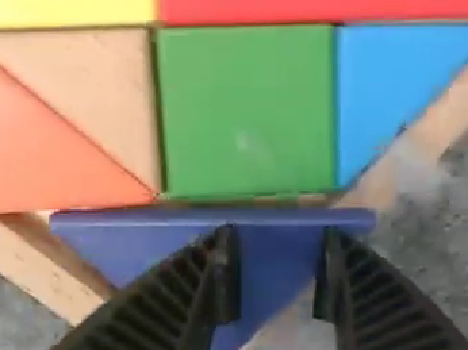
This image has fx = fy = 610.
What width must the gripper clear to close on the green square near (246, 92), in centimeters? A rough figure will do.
about 4cm
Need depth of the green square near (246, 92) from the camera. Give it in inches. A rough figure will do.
about 5in
